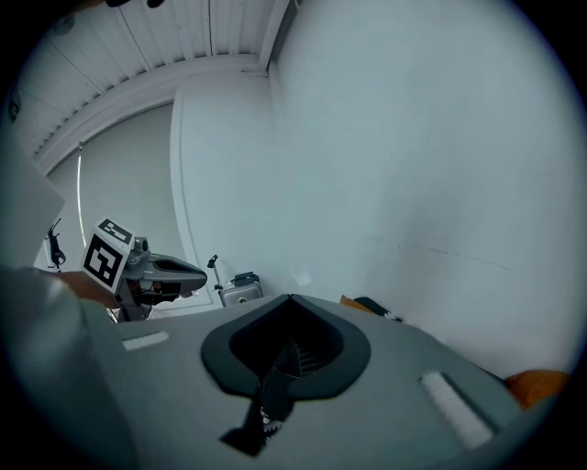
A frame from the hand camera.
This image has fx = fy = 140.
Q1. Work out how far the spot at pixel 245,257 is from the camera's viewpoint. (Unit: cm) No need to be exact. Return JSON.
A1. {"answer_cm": 130}

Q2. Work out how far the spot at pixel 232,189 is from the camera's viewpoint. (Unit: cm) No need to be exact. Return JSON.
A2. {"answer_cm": 119}

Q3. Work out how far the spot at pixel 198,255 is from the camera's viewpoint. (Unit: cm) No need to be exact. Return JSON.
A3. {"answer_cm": 116}

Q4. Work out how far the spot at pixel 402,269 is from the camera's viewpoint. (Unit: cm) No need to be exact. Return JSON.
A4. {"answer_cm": 42}

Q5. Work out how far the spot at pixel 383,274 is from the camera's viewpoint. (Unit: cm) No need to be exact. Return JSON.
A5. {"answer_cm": 50}

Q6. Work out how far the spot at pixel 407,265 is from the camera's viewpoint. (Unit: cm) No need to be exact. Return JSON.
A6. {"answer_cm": 39}

